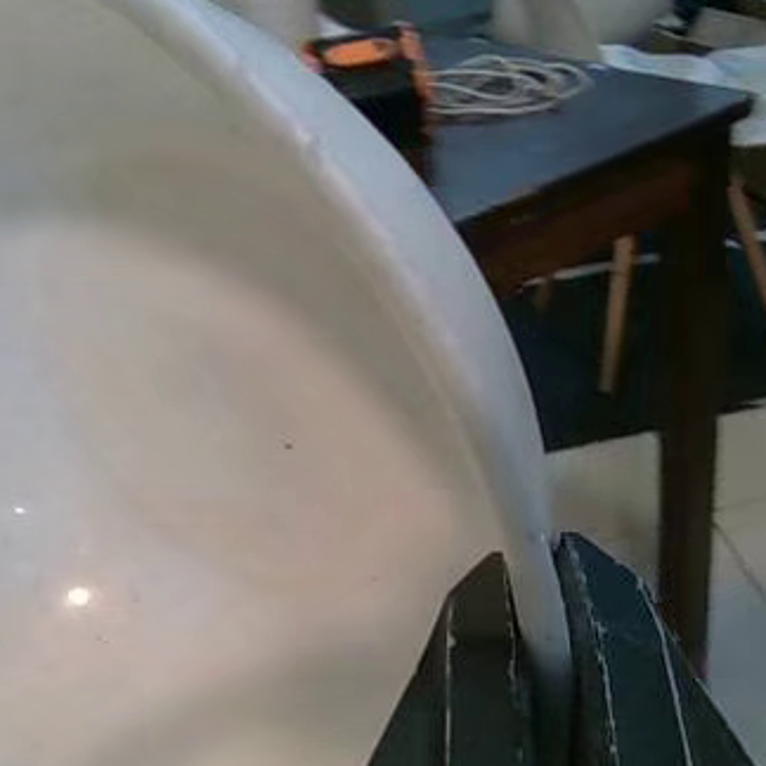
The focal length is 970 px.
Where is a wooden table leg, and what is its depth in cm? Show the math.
Location: (696, 268)
Endpoints: (660, 407), (719, 409)
Size in the image = √((719 − 660)² + (409 − 407)²) = 59 px
True size ≈ 5.2 cm
Distance = focal length × true size ÷ size in the image = 970 × 5.2 ÷ 59 = 85.5 cm
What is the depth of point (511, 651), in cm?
8.0
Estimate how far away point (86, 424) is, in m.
0.15
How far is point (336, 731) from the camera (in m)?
0.14
